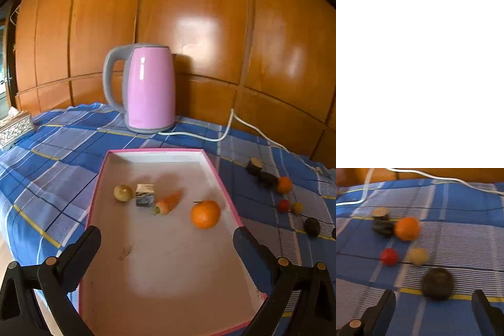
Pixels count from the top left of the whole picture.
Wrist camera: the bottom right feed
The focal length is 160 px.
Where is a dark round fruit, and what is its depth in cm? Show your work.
Position in the image: (438, 284)
Edge pixels: (420, 282), (454, 285)
Size in pixels = sqrt((454 - 420)**2 + (285 - 282)**2) = 34 px
Physical size ~ 3.9 cm
Distance from the camera = focal length * physical size / size in pixels = 160 * 3.9 / 34 = 18.4 cm
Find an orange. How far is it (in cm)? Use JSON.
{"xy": [407, 228], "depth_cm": 24.8}
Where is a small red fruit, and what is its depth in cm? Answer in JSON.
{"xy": [389, 257], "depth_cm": 22.1}
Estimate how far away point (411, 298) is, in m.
0.189
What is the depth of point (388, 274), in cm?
21.8
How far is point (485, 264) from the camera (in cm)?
22.3
